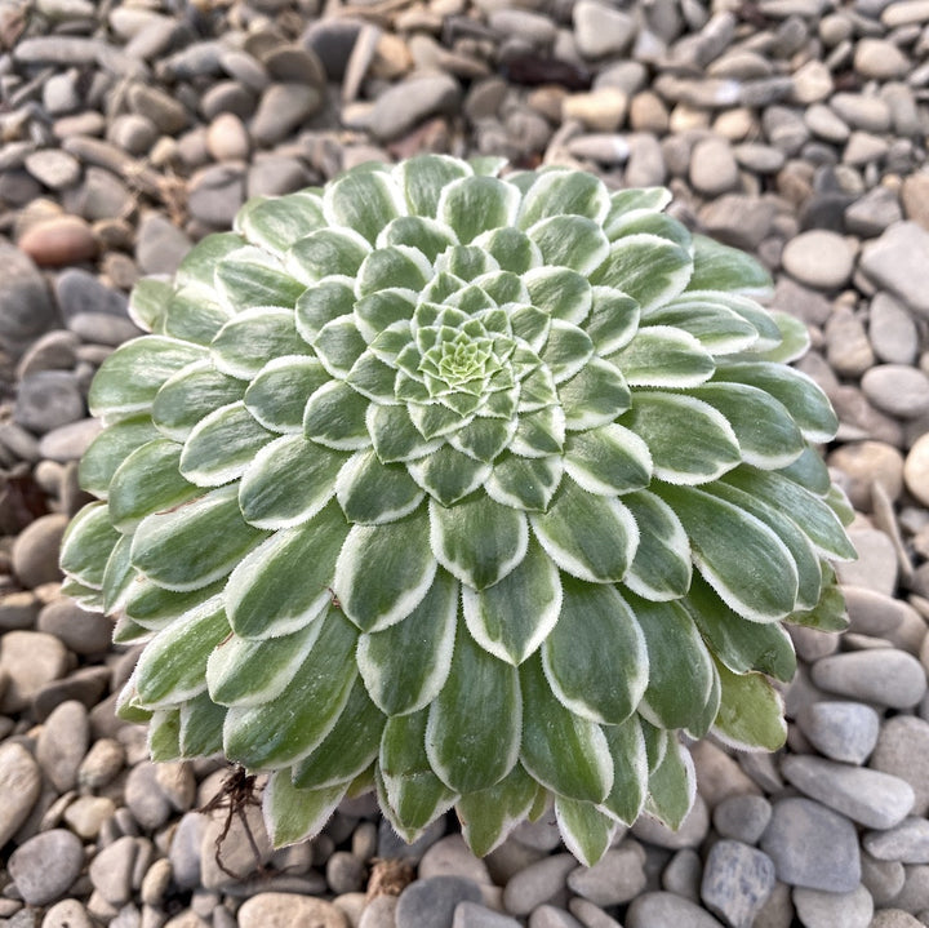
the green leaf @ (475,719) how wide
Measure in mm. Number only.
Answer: 18
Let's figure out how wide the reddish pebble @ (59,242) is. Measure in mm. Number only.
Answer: 16
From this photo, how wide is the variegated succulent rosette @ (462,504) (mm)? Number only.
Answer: 155
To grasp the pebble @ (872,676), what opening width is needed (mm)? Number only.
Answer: 13
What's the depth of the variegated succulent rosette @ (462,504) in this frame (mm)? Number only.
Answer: 250
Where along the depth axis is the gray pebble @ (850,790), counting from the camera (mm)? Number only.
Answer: 300
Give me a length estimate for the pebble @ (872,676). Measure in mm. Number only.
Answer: 28
